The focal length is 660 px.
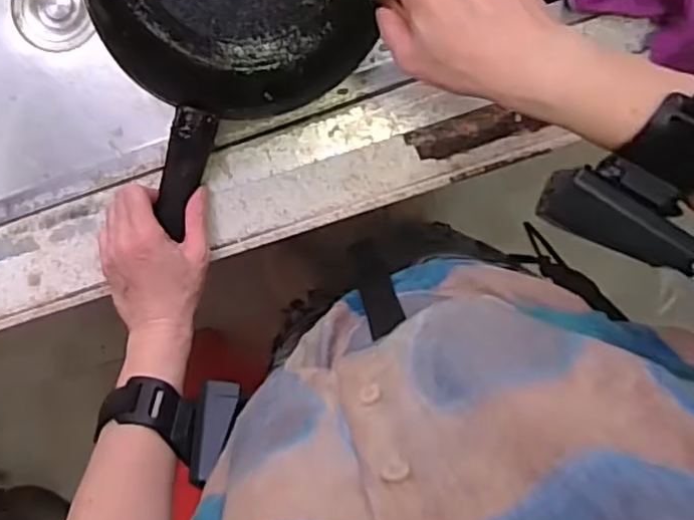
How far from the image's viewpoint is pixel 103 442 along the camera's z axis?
456 mm

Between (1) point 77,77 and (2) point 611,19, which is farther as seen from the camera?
(1) point 77,77

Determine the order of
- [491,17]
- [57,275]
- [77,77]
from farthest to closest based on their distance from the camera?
[77,77] → [57,275] → [491,17]

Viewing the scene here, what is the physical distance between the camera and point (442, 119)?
0.562 metres

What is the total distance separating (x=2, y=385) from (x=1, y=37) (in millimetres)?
931

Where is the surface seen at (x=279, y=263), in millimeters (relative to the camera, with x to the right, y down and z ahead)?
(-141, 1, 1333)

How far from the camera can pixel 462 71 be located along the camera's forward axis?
0.375m

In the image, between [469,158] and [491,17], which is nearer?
[491,17]

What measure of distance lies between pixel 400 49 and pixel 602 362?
194 mm

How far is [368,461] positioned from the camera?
1.086 ft

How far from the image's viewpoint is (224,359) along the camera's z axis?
52.56 inches

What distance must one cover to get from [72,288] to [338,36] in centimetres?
31.5

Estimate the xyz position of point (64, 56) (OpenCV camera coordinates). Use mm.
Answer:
(-321, -230, 681)

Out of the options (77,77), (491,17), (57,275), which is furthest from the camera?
(77,77)

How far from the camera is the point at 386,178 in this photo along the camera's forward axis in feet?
1.864

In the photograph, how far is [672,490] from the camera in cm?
25.1

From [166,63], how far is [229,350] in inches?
36.52

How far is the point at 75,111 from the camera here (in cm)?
69.5

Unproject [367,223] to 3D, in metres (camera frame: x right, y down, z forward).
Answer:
(0.029, -0.081, 1.370)

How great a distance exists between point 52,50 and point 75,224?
0.262m

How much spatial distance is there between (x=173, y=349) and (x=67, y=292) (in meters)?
0.136

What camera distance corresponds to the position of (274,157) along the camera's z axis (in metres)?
0.555
